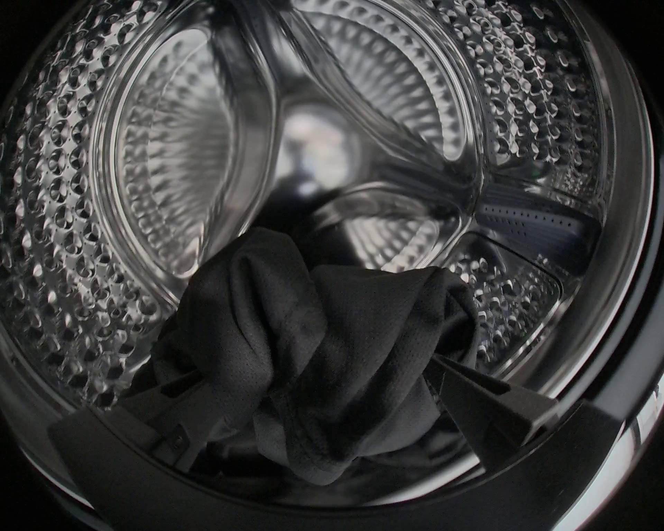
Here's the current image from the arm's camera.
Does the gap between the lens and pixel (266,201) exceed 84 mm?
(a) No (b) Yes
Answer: (b)
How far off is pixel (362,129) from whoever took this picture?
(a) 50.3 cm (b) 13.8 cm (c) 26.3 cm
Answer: (b)
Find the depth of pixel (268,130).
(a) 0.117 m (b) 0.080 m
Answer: (a)
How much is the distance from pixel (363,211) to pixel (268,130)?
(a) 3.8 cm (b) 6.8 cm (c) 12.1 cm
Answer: (c)
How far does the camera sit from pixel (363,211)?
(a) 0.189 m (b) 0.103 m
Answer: (a)
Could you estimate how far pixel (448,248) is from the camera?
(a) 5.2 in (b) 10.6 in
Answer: (b)
